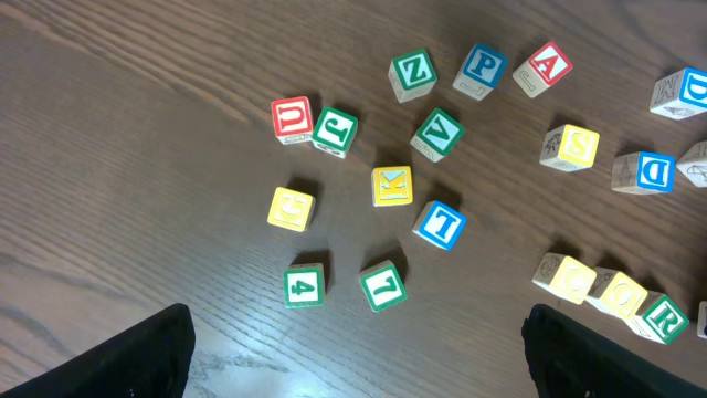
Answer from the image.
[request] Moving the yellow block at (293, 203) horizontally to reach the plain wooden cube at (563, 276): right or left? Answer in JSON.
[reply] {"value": "right"}
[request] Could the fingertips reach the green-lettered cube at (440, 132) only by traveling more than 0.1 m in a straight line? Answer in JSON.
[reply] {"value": true}
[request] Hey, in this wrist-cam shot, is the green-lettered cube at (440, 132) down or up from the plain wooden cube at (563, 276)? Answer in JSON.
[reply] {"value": "up"}
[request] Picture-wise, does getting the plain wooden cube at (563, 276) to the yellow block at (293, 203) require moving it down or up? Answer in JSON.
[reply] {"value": "up"}
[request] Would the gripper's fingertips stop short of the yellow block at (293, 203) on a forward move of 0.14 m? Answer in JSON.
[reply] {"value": true}
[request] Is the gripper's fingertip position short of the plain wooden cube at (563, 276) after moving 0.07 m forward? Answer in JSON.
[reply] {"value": true}
